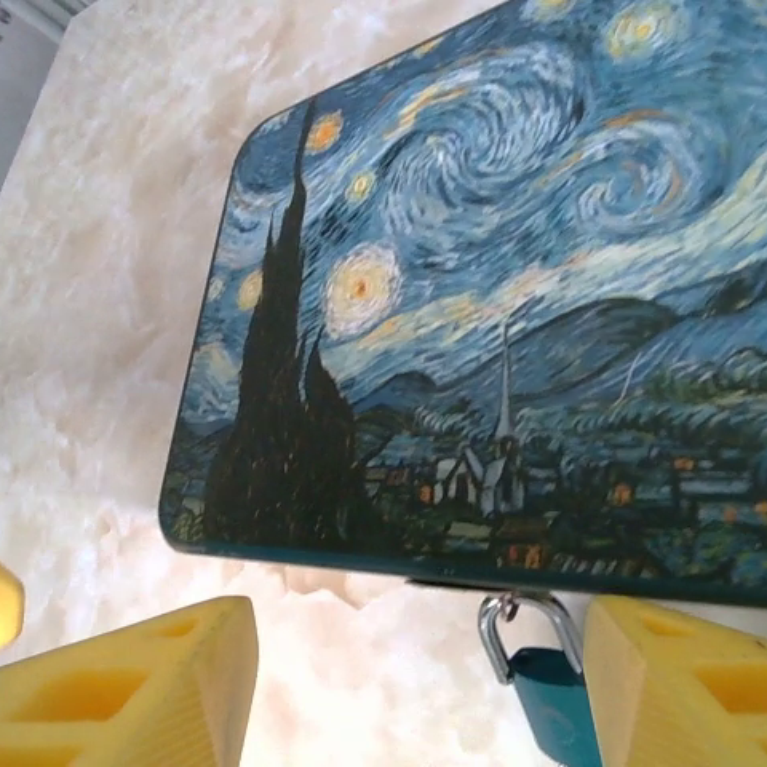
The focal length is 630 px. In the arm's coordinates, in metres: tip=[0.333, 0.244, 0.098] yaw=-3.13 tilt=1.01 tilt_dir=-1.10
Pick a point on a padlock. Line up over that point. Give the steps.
Padlock: pixel (553, 719)
Going straight down, the gripper lands at: (467, 630)
Error right in the image ≈ -0.010 m (as if seen from straight overhead; perspective puts the point's pixel right of the landing spot)
Error up in the image ≈ -0.017 m
Image right, in the arm's axes = (cos(yaw), sin(yaw)) = (cos(-3.13), sin(-3.13)) = (-1.000, -0.012)
Image up, in the arm's axes = (-sin(yaw), cos(yaw)) = (0.012, -1.000)
Move = error right * image right + error up * image up = -0.010 * (-1.000, -0.012) + (-0.017) * (0.012, -1.000) = (0.010, 0.017) m
Target = tip + move = (0.333, 0.244) + (0.010, 0.017) = (0.343, 0.261) m
Length of the move = sqrt(0.010^2 + 0.017^2) = 0.01972 m
Already lined up (within 0.02 m)? 0.01972 < 0.02, so yes
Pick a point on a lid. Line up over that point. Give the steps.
Lid: pixel (577, 320)
Going straight down, the gripper lands at: (467, 630)
Error right in the image ≈ 0.026 m
Error up in the image ≈ 0.049 m
Image right, in the arm's axes = (cos(yaw), sin(yaw)) = (cos(-3.13), sin(-3.13)) = (-1.000, -0.012)
Image up, in the arm's axes = (-sin(yaw), cos(yaw)) = (0.012, -1.000)
Move = error right * image right + error up * image up = 0.026 * (-1.000, -0.012) + 0.049 * (0.012, -1.000) = (-0.025, -0.049) m
Target = tip + move = (0.333, 0.244) + (-0.025, -0.049) = (0.308, 0.195) m
Length of the move = sqrt((-0.025)^2 + (-0.049)^2) = 0.055 m
Already lined up (within 0.02 m)? 0.055 >= 0.02, so no
